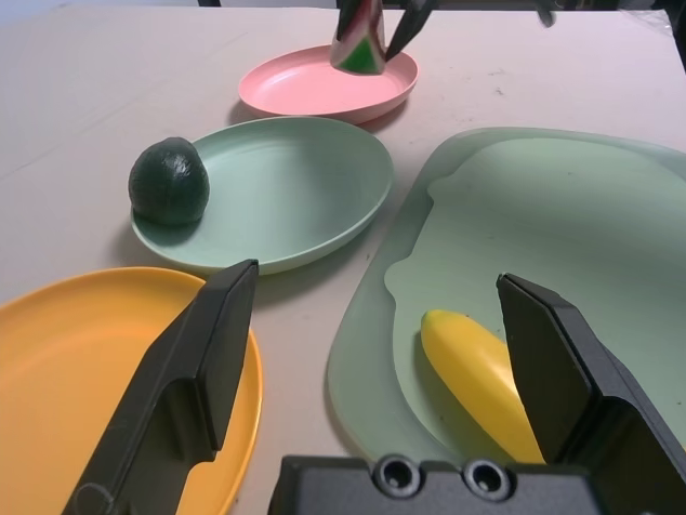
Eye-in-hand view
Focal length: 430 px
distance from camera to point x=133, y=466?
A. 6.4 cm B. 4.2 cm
A
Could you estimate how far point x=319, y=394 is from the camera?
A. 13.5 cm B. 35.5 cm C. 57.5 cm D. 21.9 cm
D
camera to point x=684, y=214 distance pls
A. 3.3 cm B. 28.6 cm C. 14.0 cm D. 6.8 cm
B
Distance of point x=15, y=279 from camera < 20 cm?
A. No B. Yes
A
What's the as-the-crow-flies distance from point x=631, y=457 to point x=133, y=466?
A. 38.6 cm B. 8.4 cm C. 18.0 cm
B
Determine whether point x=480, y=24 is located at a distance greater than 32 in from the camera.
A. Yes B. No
B
